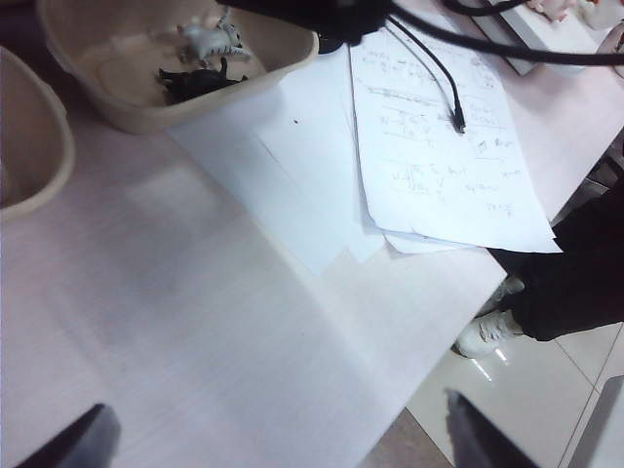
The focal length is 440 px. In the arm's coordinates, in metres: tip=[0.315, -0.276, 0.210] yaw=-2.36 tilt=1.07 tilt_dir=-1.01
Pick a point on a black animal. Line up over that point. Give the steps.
Black animal: at (185, 87)
Spot straight below the gripper: (169, 456)
Gap right in the picture ≈ -0.037 m (measured parallel to the ground, though from here the point appears right of the landing spot)
Gap up in the picture ≈ 0.242 m
Picture right, in the arm's axes = (cos(yaw), sin(yaw)) = (cos(-2.36), sin(-2.36)) = (-0.710, -0.704)
Picture up, in the arm's axes = (-sin(yaw), cos(yaw)) = (0.704, -0.710)
Move = gap right * picture right + gap up * picture up = -0.037 * (-0.710, -0.704) + 0.242 * (0.704, -0.710) = (0.197, -0.146) m
Goal = tip + move = (0.315, -0.276) + (0.197, -0.146) = (0.512, -0.422) m
Length of the move = sqrt(0.197^2 + (-0.146)^2) = 0.245 m
Lined up already (within 0.02 m)? 0.245 >= 0.02, so no
